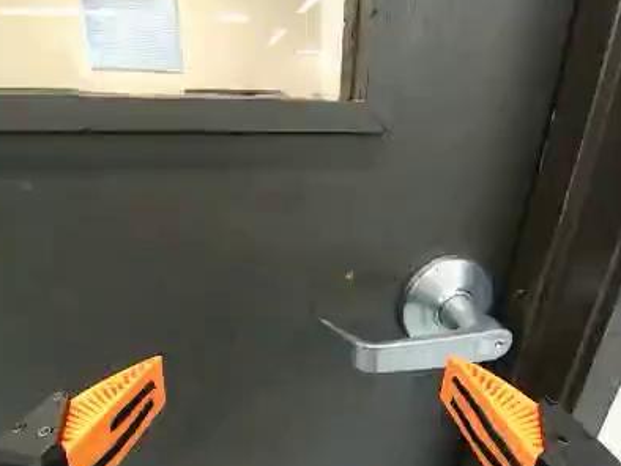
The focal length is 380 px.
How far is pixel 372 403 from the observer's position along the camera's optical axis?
1.174 ft

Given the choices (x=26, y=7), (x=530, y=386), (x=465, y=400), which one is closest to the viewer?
(x=465, y=400)

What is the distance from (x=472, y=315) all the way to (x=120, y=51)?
31.9 centimetres

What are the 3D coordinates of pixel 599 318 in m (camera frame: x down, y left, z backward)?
(0.064, -0.213, -0.280)

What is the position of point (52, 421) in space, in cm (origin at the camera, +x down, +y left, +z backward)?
(5.6, 7.6, -10.2)

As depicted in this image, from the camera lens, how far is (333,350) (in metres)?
0.330

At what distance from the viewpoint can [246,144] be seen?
26.7cm

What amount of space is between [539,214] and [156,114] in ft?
0.981

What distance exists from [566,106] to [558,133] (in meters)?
0.019

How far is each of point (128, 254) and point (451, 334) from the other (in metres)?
0.242

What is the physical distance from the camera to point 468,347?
27.3 cm

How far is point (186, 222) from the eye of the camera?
0.891 ft

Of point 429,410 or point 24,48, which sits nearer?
point 24,48

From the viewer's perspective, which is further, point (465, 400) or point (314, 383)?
point (314, 383)

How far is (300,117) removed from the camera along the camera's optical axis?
10.32 inches

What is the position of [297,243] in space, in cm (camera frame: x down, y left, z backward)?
(0.9, 1.1, -29.5)

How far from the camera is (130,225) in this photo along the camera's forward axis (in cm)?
26.3

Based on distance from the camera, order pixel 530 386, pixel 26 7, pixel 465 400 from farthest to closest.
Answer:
pixel 530 386, pixel 26 7, pixel 465 400

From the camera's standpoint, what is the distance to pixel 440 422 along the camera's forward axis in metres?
0.387

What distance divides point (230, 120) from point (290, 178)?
5.7 cm

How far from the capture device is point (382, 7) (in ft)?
0.864

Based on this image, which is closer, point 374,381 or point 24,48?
point 24,48

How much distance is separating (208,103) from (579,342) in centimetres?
32.4
